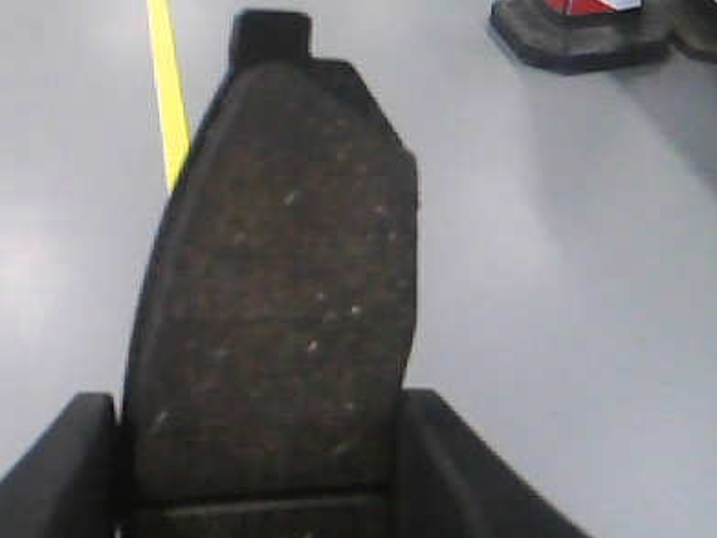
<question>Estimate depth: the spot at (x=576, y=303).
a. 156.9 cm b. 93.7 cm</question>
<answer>a</answer>
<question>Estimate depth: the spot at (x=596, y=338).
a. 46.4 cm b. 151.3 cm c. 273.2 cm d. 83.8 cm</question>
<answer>b</answer>
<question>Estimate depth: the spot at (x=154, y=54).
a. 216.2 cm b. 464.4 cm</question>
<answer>a</answer>
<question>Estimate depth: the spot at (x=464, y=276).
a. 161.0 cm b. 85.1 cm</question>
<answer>a</answer>
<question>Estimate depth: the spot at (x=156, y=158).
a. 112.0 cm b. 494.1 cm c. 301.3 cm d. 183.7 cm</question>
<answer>d</answer>
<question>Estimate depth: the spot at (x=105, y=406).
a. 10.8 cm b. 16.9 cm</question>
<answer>a</answer>
